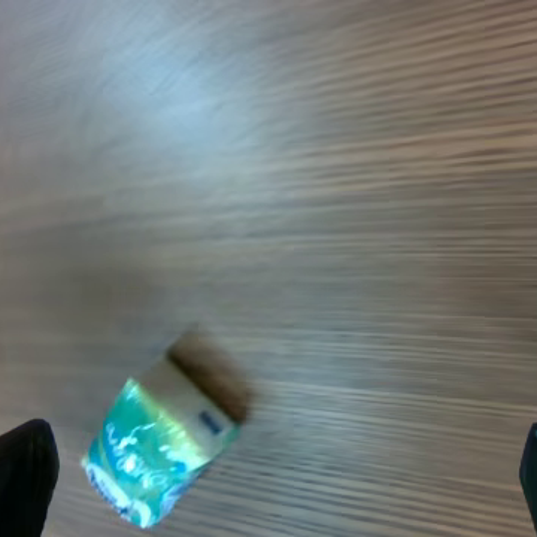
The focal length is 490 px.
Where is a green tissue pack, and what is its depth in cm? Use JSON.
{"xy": [166, 433], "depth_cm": 20.8}
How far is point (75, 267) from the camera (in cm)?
24.1
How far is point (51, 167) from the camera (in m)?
0.227
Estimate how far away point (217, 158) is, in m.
0.190
